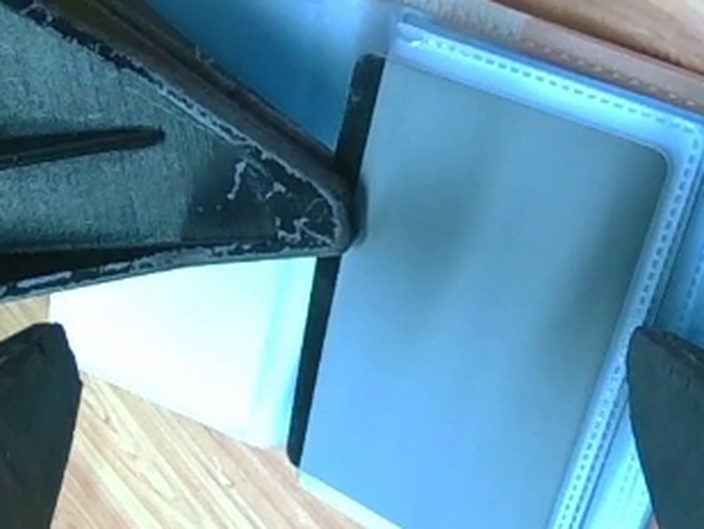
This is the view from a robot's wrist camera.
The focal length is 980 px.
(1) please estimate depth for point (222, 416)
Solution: 22.0 centimetres.
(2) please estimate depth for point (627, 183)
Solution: 14.5 centimetres.
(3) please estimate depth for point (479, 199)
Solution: 16.3 centimetres.
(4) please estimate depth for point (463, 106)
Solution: 16.1 centimetres.
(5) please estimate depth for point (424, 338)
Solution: 17.9 centimetres.
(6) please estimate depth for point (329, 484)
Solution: 20.6 centimetres.
